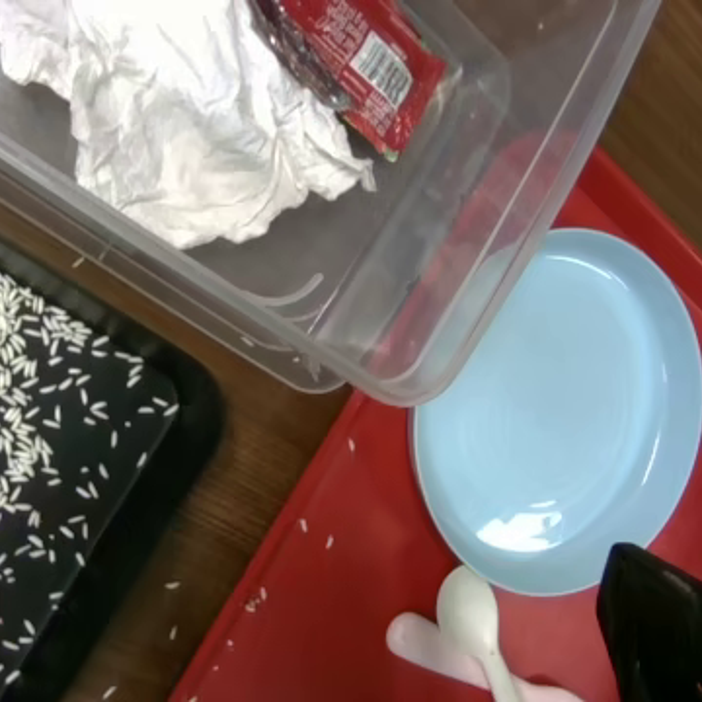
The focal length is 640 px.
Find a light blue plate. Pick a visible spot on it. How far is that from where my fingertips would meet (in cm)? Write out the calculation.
Where the fingertips would meet: pixel (290, 577), depth: about 9.5 cm
Light blue plate: pixel (558, 431), depth: about 33.8 cm
Ahead = object depth - fingertip depth = 33.8 - 9.5 = 24.3 cm
Right of the fingertips: about 14.1 cm
Down from the fingertips: about 0.8 cm
Total distance = sqrt(ahead^2 + right^2 + down^2) = sqrt(24.3^2 + 14.1^2 + 0.8^2) = 28.1 cm
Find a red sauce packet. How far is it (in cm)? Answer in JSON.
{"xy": [359, 32], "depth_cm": 26.3}
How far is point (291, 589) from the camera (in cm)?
29.1
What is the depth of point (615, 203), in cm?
33.6
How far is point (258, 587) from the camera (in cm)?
28.5
